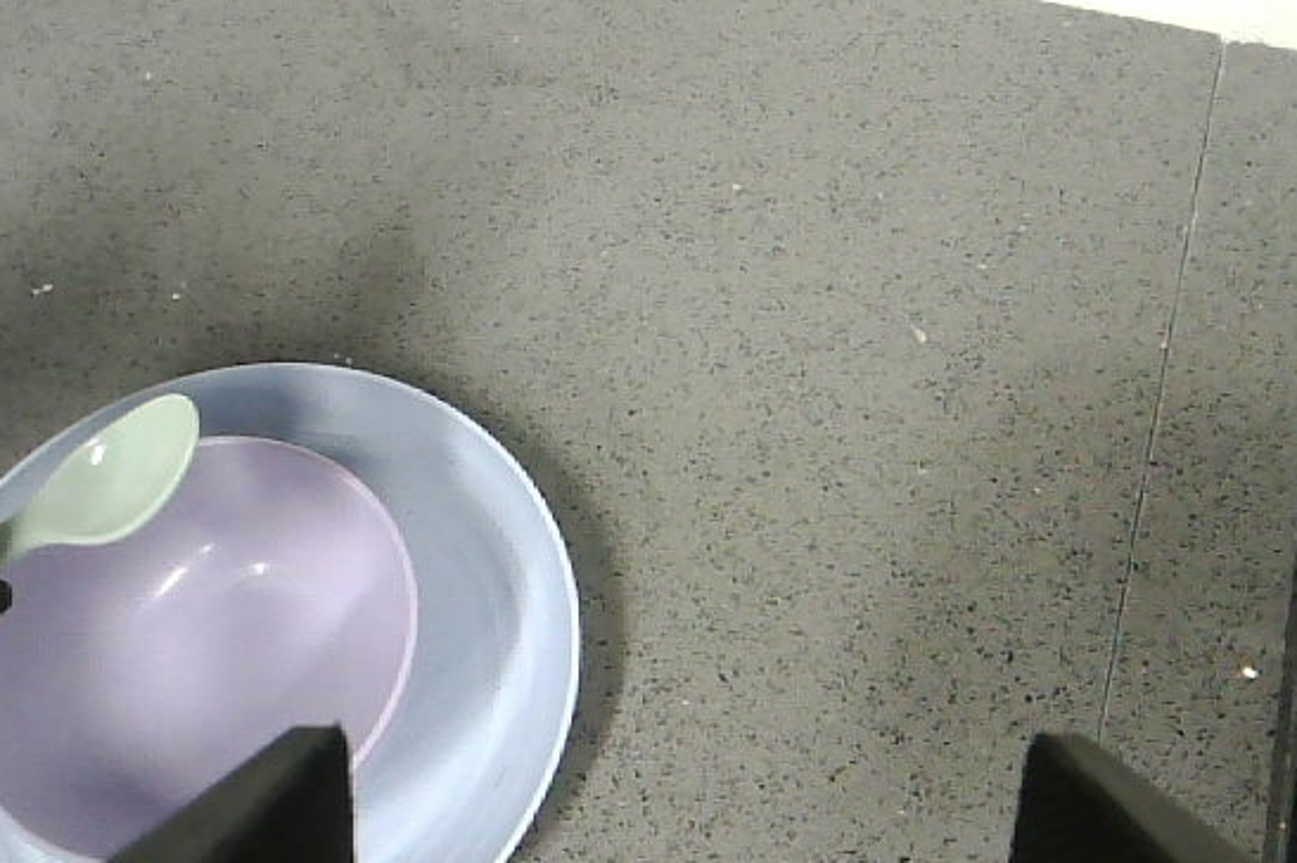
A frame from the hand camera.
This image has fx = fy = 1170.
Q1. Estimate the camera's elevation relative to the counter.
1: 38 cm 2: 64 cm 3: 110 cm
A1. 1

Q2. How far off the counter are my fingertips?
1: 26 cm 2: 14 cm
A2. 1

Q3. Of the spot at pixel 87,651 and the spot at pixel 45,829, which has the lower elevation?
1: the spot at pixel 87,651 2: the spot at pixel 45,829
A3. 1

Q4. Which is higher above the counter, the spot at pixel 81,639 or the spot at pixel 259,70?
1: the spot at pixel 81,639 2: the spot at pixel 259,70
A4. 1

